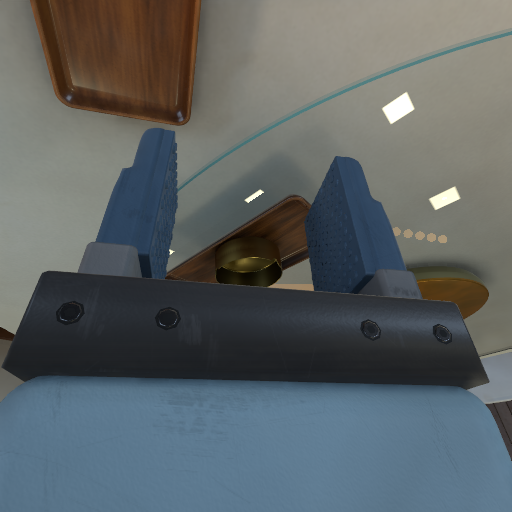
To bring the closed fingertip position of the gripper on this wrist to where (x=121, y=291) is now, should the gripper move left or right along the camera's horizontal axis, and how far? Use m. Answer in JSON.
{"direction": "left", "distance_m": 0.024}

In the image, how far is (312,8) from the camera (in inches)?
11.34

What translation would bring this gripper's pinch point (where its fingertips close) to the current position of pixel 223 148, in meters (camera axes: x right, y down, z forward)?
(-0.039, -0.108, 0.279)

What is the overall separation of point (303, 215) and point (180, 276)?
23.5 cm

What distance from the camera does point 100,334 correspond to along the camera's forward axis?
0.058 m

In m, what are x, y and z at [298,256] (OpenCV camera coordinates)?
(0.067, 0.001, 0.501)

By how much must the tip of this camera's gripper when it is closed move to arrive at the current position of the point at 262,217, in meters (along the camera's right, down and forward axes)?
(0.011, -0.019, 0.275)

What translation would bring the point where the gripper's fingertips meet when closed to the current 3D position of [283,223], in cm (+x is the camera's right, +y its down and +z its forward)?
(4.0, -1.5, 30.8)

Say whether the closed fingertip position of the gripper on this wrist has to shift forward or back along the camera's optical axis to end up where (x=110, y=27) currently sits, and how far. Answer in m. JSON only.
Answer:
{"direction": "forward", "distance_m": 0.155}

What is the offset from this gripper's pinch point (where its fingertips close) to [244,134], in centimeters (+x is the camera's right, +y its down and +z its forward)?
(-1.2, -12.0, 26.4)

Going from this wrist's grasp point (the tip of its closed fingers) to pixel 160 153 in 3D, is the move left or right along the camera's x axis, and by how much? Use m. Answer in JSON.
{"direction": "left", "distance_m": 0.027}

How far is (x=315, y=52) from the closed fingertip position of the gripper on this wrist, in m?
0.267

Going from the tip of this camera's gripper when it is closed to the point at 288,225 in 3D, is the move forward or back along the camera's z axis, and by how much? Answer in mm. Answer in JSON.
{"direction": "forward", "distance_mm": 313}

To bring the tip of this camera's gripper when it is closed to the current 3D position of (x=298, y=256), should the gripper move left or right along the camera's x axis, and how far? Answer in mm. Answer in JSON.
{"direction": "right", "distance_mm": 70}

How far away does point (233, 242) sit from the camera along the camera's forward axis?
44.9 centimetres

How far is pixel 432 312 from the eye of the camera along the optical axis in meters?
0.076

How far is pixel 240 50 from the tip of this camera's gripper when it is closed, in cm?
25.3

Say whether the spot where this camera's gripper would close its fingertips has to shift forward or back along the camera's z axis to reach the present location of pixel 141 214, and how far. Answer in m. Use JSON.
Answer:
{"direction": "back", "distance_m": 0.044}

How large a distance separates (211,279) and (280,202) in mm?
221

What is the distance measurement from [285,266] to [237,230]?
0.419 ft
